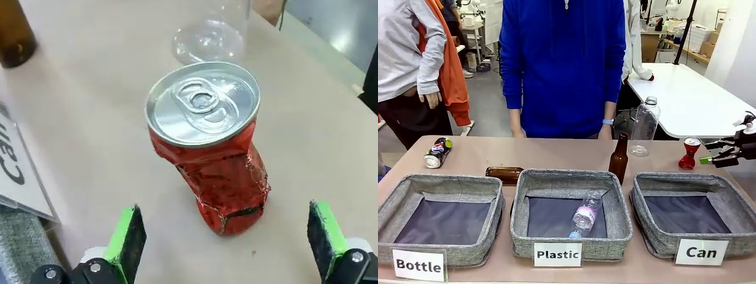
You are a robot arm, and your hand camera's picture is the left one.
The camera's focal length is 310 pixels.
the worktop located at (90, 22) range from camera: 13.6 in.
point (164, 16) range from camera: 13.5 in.
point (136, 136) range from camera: 10.3 in.
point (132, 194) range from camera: 9.4 in.
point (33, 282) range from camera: 3.3 in.
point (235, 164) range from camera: 5.5 in.
